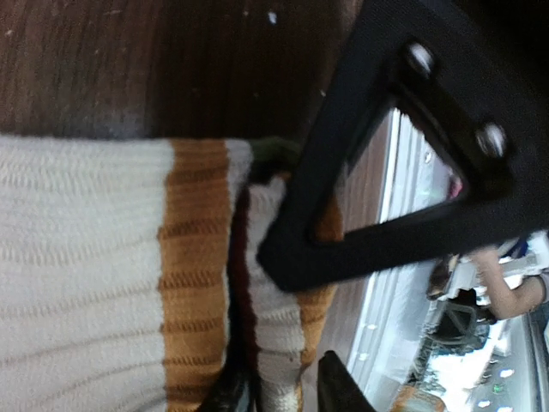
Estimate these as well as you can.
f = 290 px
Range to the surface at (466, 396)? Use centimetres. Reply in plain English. From the lens, the surface at (466, 396) is about 241.6 cm away.
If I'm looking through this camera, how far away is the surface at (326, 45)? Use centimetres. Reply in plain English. From the lens, the surface at (326, 45) is about 9.5 cm away.
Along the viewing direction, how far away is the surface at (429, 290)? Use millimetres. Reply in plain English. The distance between the lens and the surface at (429, 290) is 426 mm.
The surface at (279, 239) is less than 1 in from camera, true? nope
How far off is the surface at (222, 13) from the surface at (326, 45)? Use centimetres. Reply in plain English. As the crow flies, the surface at (326, 45) to the surface at (222, 13) is 5.0 cm.
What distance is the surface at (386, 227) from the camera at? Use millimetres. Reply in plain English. The depth of the surface at (386, 227) is 60 mm.
